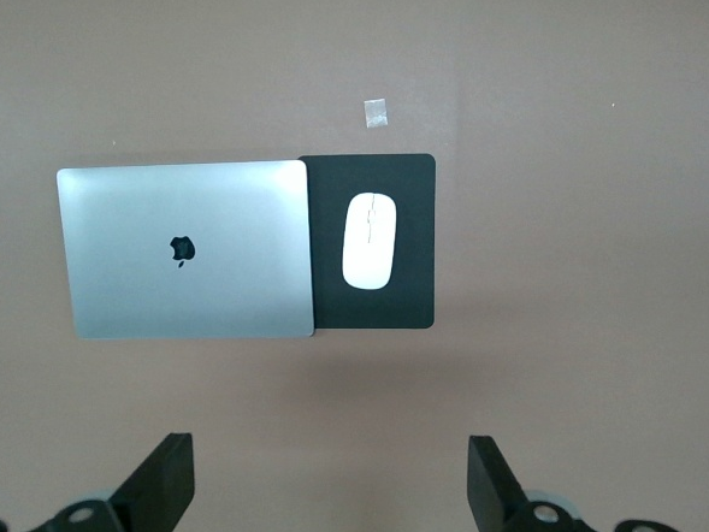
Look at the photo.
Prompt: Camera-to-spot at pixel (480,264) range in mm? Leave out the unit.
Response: 550

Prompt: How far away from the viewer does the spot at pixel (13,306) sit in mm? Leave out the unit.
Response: 601

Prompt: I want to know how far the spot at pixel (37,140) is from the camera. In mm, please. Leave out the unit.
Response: 567

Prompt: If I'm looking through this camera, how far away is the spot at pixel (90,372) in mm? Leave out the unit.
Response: 606

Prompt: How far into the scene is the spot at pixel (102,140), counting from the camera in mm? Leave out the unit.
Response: 561

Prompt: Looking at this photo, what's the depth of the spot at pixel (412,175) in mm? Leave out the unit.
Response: 540

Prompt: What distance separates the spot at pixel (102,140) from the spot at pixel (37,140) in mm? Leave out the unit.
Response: 82

